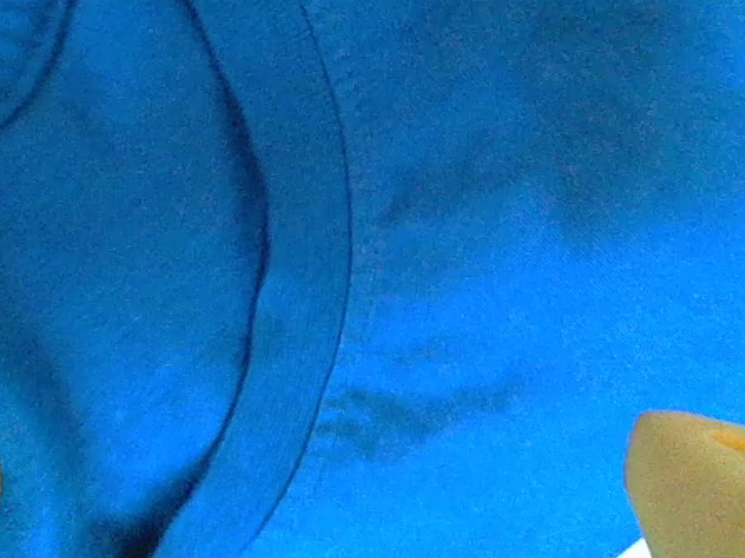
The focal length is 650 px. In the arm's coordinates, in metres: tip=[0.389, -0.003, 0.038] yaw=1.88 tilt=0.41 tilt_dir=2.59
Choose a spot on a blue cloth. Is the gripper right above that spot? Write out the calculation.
Blue cloth: pixel (304, 166)
Where the gripper would land: (275, 390)
Gap right in the picture ~ 0.007 m
Gap up in the picture ~ 0.038 m
Picture right, in the arm's axes = (cos(yaw), sin(yaw)) = (cos(1.88), sin(1.88)) = (-0.304, 0.953)
Picture up, in the arm's axes = (-sin(yaw), cos(yaw)) = (-0.953, -0.304)
Move = gap right * picture right + gap up * picture up = 0.007 * (-0.304, 0.953) + 0.038 * (-0.953, -0.304) = (-0.038, -0.005) m
New position = tip + move = (0.389, -0.003) + (-0.038, -0.005) = (0.351, -0.008) m
Distance to move = sqrt((-0.038)**2 + (-0.005)**2) = 0.038 m
Lined up (within 0.02 m)? 0.038 >= 0.02, so no
